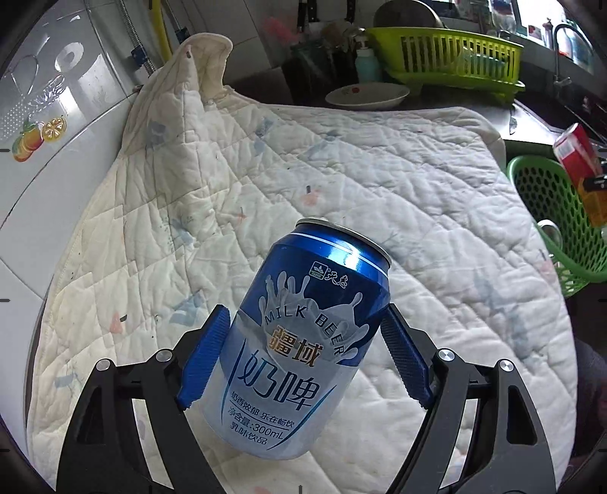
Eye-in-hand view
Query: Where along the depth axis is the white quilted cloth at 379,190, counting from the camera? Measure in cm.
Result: The white quilted cloth at 379,190 is at a depth of 24.1 cm.
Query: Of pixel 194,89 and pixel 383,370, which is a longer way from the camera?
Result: Of pixel 194,89 and pixel 383,370, the one with the larger depth is pixel 194,89.
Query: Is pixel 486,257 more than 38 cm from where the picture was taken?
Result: No.
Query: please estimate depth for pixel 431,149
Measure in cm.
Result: The estimated depth of pixel 431,149 from the camera is 26.2 cm.
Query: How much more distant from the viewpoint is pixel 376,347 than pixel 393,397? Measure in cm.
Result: Relative to pixel 393,397, pixel 376,347 is further back by 2.5 cm.
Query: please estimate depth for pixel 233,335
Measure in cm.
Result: Looking through the camera, pixel 233,335 is about 9.9 cm away.
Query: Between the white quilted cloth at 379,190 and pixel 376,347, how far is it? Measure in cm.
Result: The estimated distance from the white quilted cloth at 379,190 to pixel 376,347 is 16.4 cm.
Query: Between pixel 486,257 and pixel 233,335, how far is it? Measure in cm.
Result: The real-world distance between pixel 233,335 and pixel 486,257 is approximately 20.0 cm.
